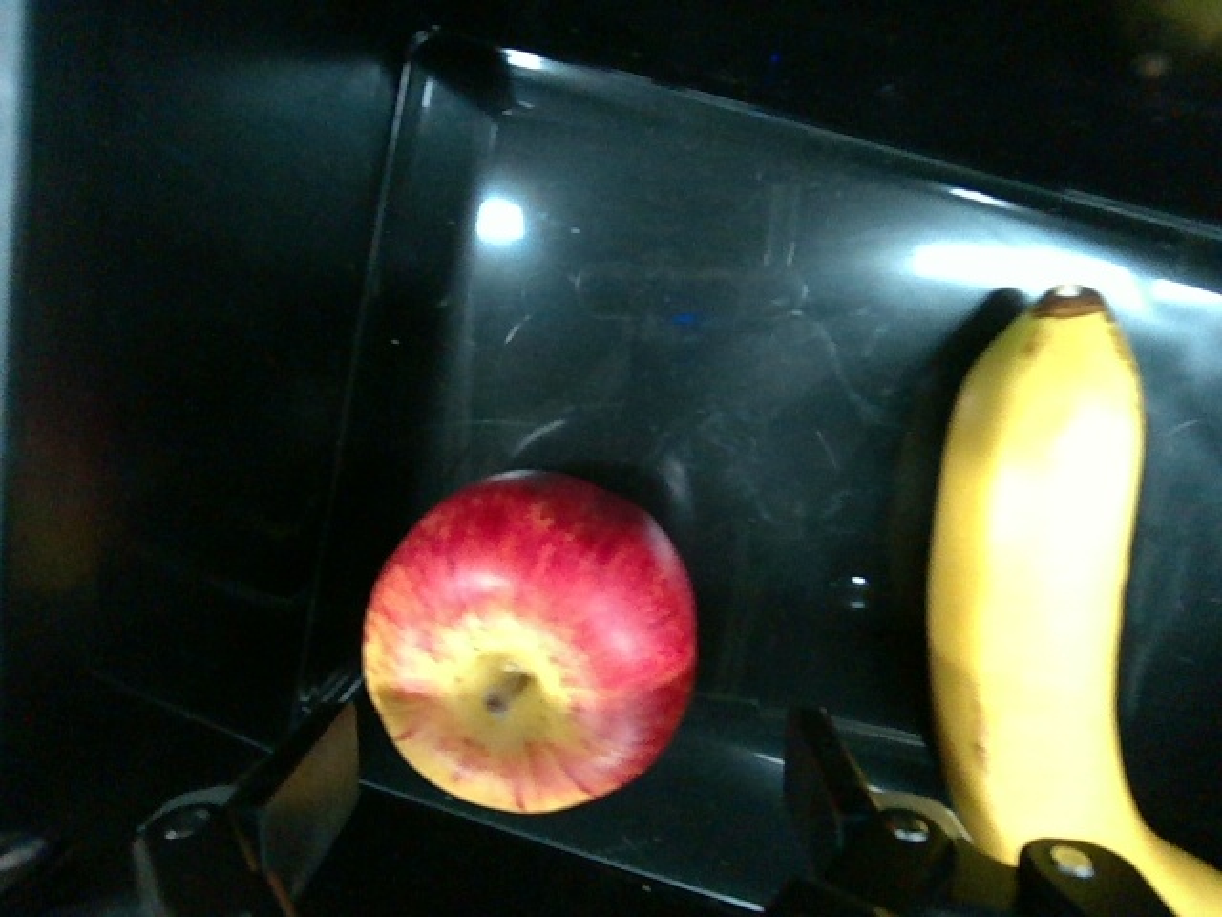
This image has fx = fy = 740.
After a 180-degree roll of the camera about its lens axis, is the apple pictured to the right or left of the banana?
[A] left
[B] right
B
Suppose the apple gets packed so it sits right over the banana. In the photo, does the apple move left or right?
[A] right
[B] left
A
